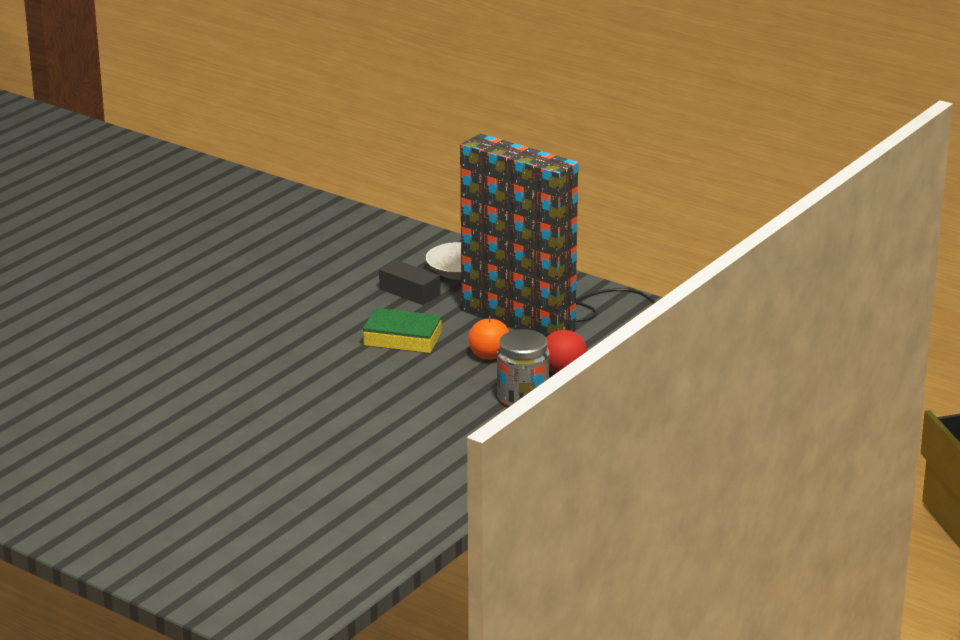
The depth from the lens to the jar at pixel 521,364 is 3.47 metres.
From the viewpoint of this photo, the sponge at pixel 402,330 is 3.66 metres away.
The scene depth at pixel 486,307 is 3.75 metres.
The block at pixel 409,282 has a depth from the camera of 3.80 metres.
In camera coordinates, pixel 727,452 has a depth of 3.08 metres.
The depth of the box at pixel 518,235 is 3.65 metres.
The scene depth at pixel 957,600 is 4.30 metres.
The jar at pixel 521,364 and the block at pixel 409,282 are 0.40 metres apart.
